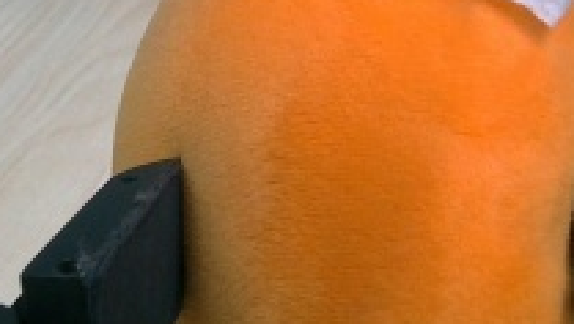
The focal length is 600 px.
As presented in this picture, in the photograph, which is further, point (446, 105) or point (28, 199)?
point (28, 199)

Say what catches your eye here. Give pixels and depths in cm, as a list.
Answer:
- orange plush fruit (391,229): 8.1 cm

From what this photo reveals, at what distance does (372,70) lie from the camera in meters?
0.083

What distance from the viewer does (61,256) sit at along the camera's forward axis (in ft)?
0.224

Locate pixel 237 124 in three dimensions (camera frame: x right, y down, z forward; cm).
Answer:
(-0.7, -0.5, 8.7)

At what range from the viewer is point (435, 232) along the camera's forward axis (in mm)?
80

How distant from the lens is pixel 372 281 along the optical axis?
3.16 inches

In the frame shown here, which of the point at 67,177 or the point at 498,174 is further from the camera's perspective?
the point at 67,177

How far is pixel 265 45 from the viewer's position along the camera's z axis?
8.7cm

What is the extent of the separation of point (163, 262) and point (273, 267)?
0.050ft

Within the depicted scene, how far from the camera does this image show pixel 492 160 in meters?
0.083

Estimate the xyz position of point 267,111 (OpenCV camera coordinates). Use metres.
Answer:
(-0.003, -0.007, 0.085)

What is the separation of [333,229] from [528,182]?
2.9 centimetres

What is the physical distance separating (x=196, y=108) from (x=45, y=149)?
127 mm

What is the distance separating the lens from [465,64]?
91 millimetres

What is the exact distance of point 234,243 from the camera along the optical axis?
0.281 feet
